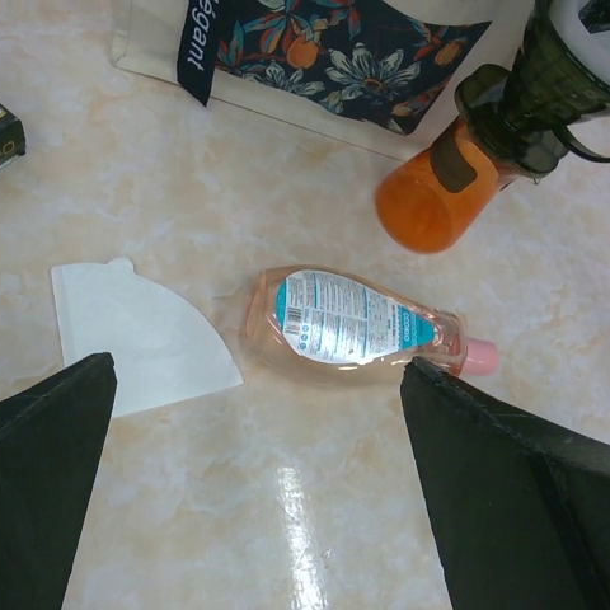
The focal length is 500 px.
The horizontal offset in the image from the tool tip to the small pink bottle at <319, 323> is 45 mm to the right.
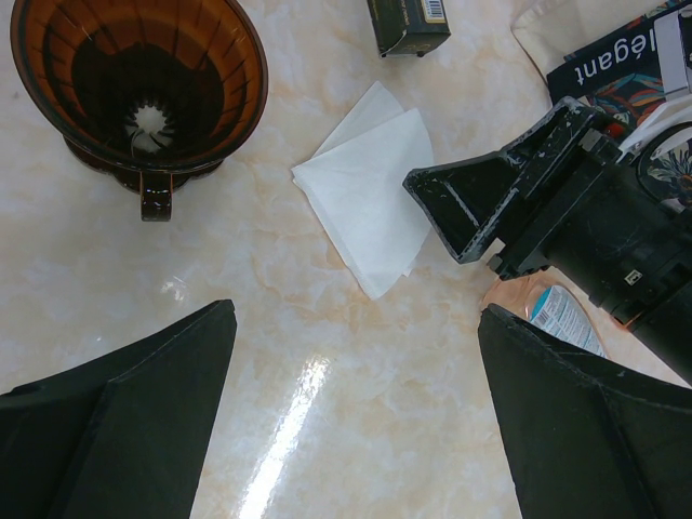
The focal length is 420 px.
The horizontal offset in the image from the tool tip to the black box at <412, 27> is 42 mm to the right.
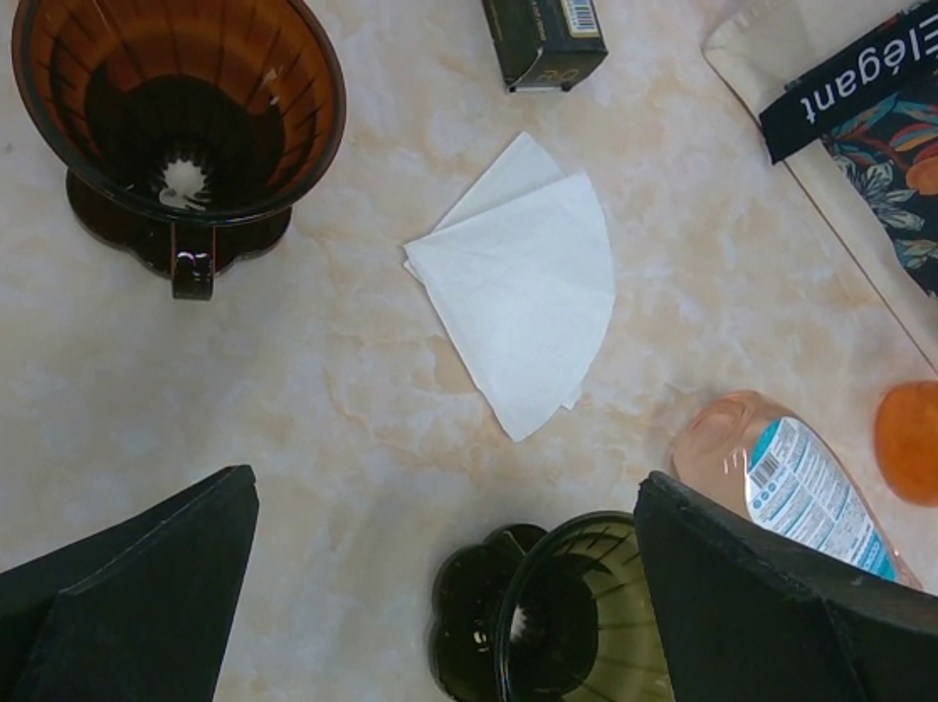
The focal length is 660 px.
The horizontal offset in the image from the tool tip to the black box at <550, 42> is 55 mm to the right.
